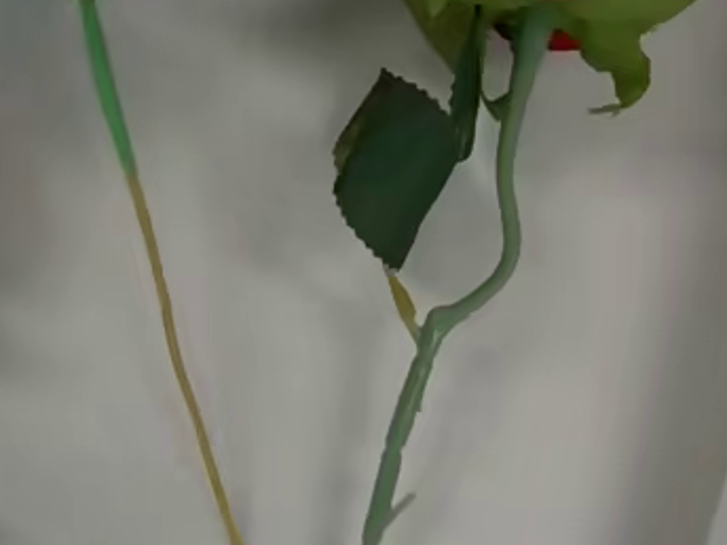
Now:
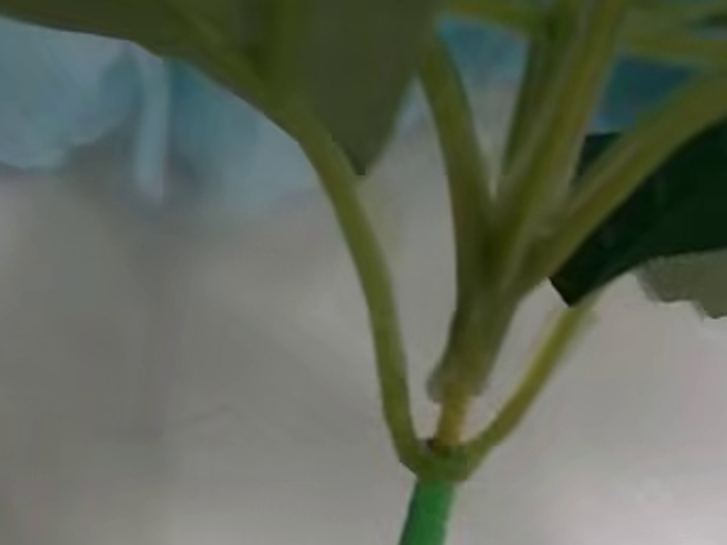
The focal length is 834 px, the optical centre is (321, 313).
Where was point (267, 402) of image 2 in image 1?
[117, 61]
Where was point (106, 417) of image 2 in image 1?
[52, 92]
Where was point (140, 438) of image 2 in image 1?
[69, 97]
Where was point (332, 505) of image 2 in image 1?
[161, 102]
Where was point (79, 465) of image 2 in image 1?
[47, 119]
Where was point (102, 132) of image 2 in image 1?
out of view
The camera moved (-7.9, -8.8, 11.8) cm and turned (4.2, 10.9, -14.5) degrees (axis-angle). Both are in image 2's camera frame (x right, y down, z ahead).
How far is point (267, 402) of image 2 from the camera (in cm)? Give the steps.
In image 1: (117, 61)
Lens distortion: small
With the camera's turn undone = (117, 61) rotated by (-4.2, -10.9, 14.5) degrees = (14, 48)
Disparity in y = 48 - 402 = -354 px
Pixels from centre = 48 - 313 = -265 px
Depth = (focal length * move down - pixels from centre * move ahead) / disparity = (834 * (-8.8) - (-265) * 11.8) / (-354) = (-7339.2 - (-3127)) / (-354) = -4212.2 / (-354) = 11.9 cm
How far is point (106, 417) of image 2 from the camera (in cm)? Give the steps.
In image 1: (52, 92)
Lens distortion: small
With the camera's turn undone = (52, 92) rotated by (-4.2, -10.9, 14.5) degrees = (-65, 58)
Disparity in y = 58 - 417 = -359 px
Pixels from centre = 58 - 313 = -255 px
Depth = (focal length * move down - pixels from centre * move ahead) / disparity = (834 * (-8.8) - (-255) * 11.8) / (-359) = (-7339.2 - (-3009)) / (-359) = -4330.2 / (-359) = 12.1 cm
